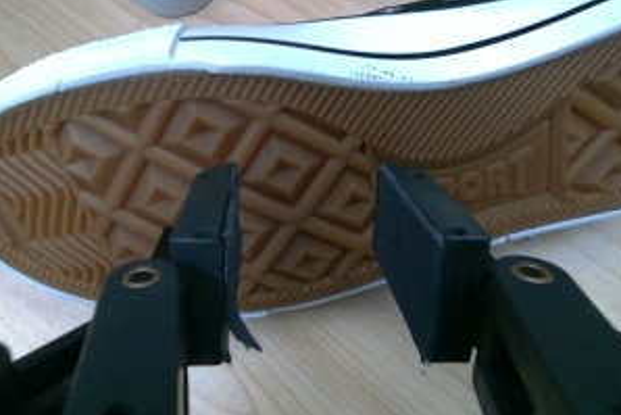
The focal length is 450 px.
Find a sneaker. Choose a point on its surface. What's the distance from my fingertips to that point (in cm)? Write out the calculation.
Where the fingertips would meet: pixel (306, 193), depth ≈ 11.2 cm
Sneaker: pixel (530, 90), depth ≈ 11.7 cm
Ahead = object depth − fingertip depth = 11.7 − 11.2 = 0.5 cm
Right of the fingertips ≈ 5.9 cm
Down from the fingertips ≈ -2.6 cm
Total distance = √(ahead² + right² + down²) = √(0.5² + 5.9² + (-2.6)²) = 6.5 cm
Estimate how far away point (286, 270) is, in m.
0.138
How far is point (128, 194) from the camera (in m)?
0.125
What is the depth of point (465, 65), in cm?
11.4
